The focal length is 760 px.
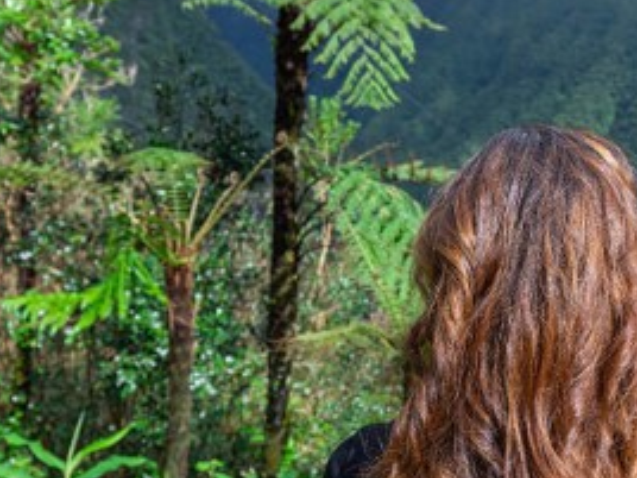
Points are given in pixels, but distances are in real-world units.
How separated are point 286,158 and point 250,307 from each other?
1868 mm

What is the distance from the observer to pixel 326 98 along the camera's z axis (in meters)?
3.01

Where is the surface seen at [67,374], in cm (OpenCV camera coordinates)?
(-103, 58, 369)

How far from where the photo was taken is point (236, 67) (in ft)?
30.8

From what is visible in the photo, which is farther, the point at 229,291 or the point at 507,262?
the point at 229,291

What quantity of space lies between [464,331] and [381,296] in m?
0.81

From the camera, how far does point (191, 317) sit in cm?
187

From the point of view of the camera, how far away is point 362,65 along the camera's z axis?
1.86 m

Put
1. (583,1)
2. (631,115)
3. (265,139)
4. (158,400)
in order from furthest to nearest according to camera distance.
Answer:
1. (583,1)
2. (631,115)
3. (265,139)
4. (158,400)

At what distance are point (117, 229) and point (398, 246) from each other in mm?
692

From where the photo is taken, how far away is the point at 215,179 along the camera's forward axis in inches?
142

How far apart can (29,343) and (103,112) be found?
2027mm

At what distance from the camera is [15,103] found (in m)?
3.84

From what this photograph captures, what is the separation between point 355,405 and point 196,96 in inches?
79.4

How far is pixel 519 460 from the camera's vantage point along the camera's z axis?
3.02 feet

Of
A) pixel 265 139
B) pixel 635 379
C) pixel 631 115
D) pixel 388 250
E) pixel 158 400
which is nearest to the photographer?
pixel 635 379

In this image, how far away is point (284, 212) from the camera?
6.99 feet

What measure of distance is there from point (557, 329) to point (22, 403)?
2848 mm

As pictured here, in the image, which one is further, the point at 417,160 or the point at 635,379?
the point at 417,160

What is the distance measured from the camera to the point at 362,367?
10.8ft

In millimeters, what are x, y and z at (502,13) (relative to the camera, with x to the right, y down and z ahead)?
(19427, -23765, 76582)

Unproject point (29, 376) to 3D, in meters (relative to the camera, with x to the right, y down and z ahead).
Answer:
(-1.07, 0.53, 3.34)

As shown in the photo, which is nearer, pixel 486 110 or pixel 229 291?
pixel 229 291
